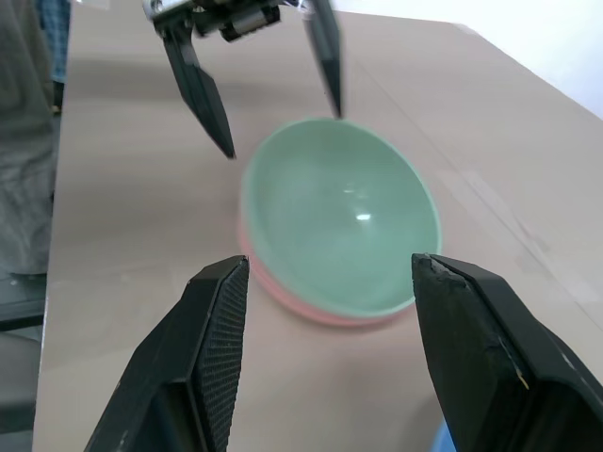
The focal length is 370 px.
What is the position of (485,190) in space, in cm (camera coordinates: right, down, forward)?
(21.0, -3.9, 40.9)

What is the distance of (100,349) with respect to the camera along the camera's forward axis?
21.8 cm

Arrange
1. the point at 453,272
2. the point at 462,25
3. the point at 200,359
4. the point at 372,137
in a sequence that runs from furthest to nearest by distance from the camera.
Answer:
the point at 462,25
the point at 372,137
the point at 453,272
the point at 200,359

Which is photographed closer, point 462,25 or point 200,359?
point 200,359

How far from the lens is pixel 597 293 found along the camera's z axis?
0.34 meters

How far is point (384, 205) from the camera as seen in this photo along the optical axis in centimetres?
29.3

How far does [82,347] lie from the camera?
216mm

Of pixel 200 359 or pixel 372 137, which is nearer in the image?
pixel 200 359

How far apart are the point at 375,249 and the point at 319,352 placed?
86mm

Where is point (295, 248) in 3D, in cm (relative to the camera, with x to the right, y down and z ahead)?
(-0.1, 1.6, 26.1)

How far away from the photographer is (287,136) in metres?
0.26

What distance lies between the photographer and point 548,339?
0.202ft

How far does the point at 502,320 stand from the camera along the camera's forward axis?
0.210 feet

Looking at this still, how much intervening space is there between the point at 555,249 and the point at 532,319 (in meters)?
0.37

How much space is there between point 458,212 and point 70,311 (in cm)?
34.3

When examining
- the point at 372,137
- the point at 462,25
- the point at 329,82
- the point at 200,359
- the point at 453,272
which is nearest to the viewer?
the point at 200,359

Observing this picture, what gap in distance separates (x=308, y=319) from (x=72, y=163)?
0.758ft

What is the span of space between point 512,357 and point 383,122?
432mm

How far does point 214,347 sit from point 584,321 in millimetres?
366

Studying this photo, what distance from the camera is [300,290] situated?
210 mm

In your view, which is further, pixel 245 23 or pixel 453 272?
pixel 245 23

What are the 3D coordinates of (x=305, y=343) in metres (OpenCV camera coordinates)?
(0.006, 0.077, 0.244)

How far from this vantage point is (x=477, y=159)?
45.1cm
